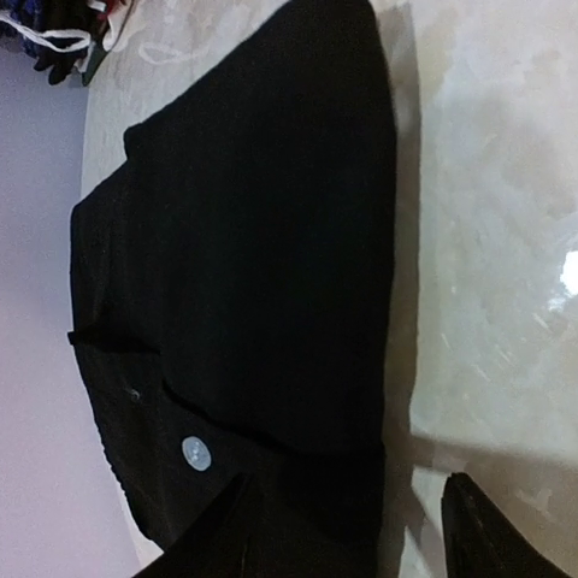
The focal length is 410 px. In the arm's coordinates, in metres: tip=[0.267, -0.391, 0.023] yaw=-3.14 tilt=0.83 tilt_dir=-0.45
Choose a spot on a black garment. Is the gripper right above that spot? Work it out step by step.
Black garment: pixel (234, 249)
Spot straight below the gripper: (375, 481)
Error right in the image ≈ -0.036 m
Error up in the image ≈ 0.060 m
Image right, in the arm's axes = (cos(yaw), sin(yaw)) = (cos(-3.14), sin(-3.14)) = (-1.000, -0.002)
Image up, in the arm's axes = (-sin(yaw), cos(yaw)) = (0.002, -1.000)
Move = error right × image right + error up × image up = -0.036 × (-1.000, -0.002) + 0.060 × (0.002, -1.000) = (0.036, -0.060) m
New position = tip + move = (0.267, -0.391) + (0.036, -0.060) = (0.303, -0.451) m
Distance to move = √(0.036² + (-0.060)²) = 0.070 m
Lined up (within 0.02 m)? 0.070 ≥ 0.02, so no
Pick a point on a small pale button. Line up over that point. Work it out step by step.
Small pale button: pixel (196, 452)
Spot straight below the gripper: (375, 481)
Error right in the image ≈ -0.050 m
Error up in the image ≈ -0.003 m
Image right, in the arm's axes = (cos(yaw), sin(yaw)) = (cos(-3.14), sin(-3.14)) = (-1.000, -0.002)
Image up, in the arm's axes = (-sin(yaw), cos(yaw)) = (0.002, -1.000)
Move = error right × image right + error up × image up = -0.050 × (-1.000, -0.002) + (-0.003) × (0.002, -1.000) = (0.050, 0.003) m
New position = tip + move = (0.267, -0.391) + (0.050, 0.003) = (0.317, -0.388) m
Distance to move = √(0.050² + 0.003²) = 0.050 m
Already lined up (within 0.02 m)? 0.050 ≥ 0.02, so no
